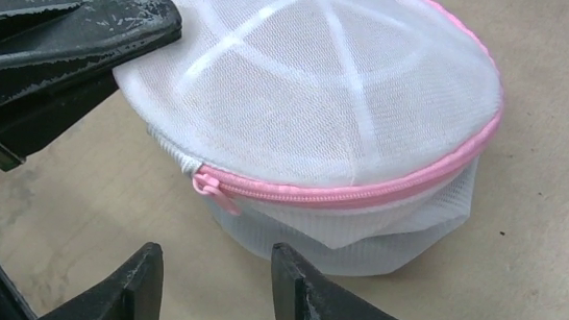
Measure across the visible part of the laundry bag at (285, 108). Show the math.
Real span ≈ 13.1 cm
Opposite edges: (119, 87), (491, 136)
Span in the image = √((491 - 119)² + (136 - 87)²) = 375 px
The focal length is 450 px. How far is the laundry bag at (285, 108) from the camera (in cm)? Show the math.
Depth = focal length · real span / span in the image = 450 · 13.1 / 375 = 15.7 cm
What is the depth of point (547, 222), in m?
0.212
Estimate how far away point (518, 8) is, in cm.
25.9
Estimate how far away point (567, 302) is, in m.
0.198
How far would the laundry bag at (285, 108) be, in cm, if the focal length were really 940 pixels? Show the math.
Depth = focal length · real span / span in the image = 940 · 13.1 / 375 = 32.8 cm
